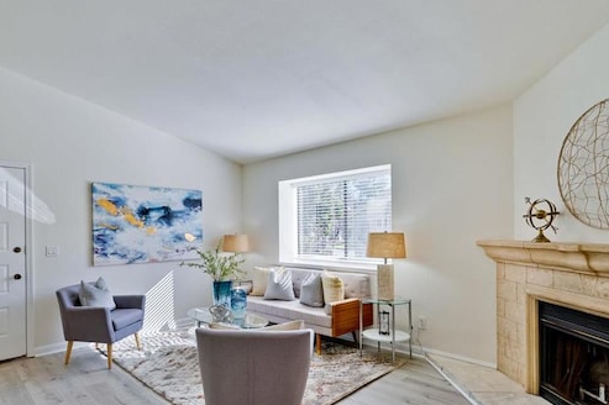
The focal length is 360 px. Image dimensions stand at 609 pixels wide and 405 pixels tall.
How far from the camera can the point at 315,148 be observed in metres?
5.11

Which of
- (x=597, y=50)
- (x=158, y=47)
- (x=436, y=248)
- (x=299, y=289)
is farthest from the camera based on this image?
(x=299, y=289)

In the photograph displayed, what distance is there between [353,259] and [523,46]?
2952 mm

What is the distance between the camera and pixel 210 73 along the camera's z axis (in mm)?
3401

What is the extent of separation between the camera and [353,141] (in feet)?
15.3

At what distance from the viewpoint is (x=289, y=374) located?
6.83 ft

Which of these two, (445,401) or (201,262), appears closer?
(445,401)

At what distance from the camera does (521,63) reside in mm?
2878

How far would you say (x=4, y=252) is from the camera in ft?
12.1

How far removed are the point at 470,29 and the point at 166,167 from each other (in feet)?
13.2

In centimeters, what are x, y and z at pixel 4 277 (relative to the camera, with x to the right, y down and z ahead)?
(-319, 79, 366)

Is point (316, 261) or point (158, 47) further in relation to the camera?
point (316, 261)

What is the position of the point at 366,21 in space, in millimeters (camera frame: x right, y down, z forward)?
(402, -1193, 2511)

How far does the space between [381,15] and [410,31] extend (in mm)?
268

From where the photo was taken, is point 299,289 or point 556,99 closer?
point 556,99

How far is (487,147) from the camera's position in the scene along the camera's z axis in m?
3.60

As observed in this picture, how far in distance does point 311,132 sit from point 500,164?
81.3 inches

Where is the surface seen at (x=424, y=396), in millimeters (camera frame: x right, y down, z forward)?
(964, 1578, 2933)

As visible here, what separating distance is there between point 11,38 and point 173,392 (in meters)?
3.43

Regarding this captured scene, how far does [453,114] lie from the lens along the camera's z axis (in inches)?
148

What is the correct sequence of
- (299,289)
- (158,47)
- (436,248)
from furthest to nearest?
(299,289) → (436,248) → (158,47)

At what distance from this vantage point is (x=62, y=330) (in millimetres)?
3995

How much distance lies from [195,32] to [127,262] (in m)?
3.05
